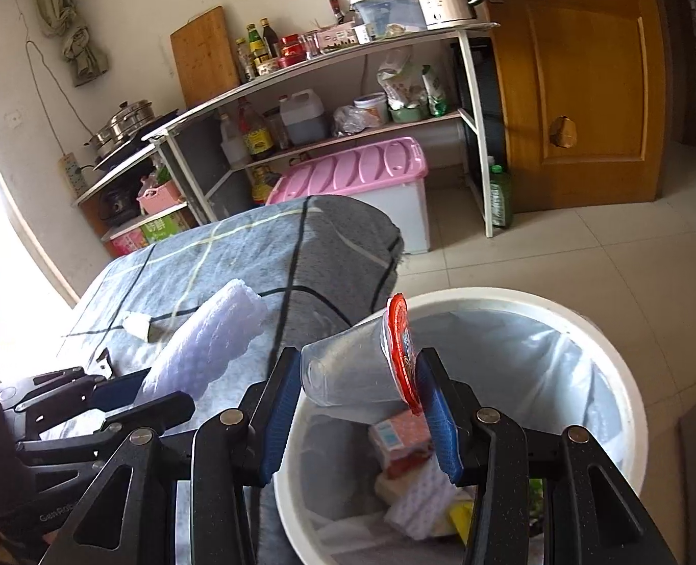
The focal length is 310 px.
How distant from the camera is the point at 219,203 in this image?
46.29 inches

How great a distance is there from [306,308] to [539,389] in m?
0.22

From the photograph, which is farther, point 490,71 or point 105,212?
point 105,212

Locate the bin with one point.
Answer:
(629, 395)

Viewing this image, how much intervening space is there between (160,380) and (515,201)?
121.2 centimetres

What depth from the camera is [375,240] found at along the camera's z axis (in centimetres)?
46.5

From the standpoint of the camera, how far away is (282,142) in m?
1.19

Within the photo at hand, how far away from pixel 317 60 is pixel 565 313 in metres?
0.86

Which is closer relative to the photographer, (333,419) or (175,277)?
(333,419)

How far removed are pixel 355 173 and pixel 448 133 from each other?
509 millimetres

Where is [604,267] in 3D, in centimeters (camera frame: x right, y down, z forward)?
(82.5, -4.5, 76.4)

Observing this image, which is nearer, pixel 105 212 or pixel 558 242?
pixel 558 242

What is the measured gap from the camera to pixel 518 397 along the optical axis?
0.23m

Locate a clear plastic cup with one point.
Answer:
(353, 369)

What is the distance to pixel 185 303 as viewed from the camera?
350 mm

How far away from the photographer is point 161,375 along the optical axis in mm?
140

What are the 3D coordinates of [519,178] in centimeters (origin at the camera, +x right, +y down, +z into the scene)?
(62.2, -38.0, 97.9)

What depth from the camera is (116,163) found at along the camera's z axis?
0.96m

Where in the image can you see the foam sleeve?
(210, 344)

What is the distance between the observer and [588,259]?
81.3 centimetres
